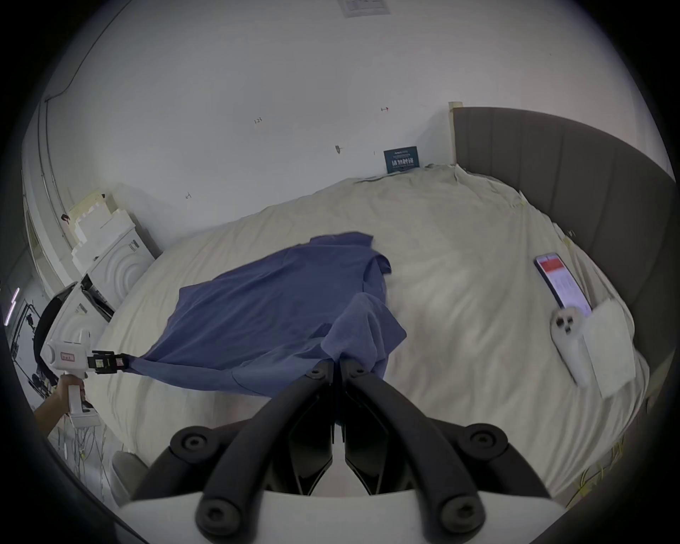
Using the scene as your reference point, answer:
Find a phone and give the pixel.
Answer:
[561,283]

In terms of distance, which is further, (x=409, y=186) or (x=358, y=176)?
(x=358, y=176)

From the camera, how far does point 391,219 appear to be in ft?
1.732

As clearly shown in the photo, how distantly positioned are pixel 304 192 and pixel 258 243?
1.645 feet

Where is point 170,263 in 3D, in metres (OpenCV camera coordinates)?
(-0.934, -0.050, 0.849)

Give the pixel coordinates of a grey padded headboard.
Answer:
(574, 190)

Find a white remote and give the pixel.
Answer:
(572, 346)

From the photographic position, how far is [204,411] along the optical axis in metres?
0.253

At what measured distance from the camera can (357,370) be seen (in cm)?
8.5

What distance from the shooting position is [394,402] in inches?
2.43

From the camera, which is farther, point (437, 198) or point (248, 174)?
point (248, 174)

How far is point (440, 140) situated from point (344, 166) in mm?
533

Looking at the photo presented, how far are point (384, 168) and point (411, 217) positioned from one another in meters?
0.577

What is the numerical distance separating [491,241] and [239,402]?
1.906 ft

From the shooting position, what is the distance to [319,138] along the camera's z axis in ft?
2.761

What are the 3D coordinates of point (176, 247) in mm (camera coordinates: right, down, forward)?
(-1104, -168, 1057)

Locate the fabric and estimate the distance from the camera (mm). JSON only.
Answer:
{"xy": [280, 302], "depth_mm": 357}

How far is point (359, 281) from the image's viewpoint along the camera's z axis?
0.366 meters

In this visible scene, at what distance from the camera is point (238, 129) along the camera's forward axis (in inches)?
30.48

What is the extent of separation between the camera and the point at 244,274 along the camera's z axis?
0.430 metres

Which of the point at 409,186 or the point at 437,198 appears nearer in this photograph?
the point at 437,198
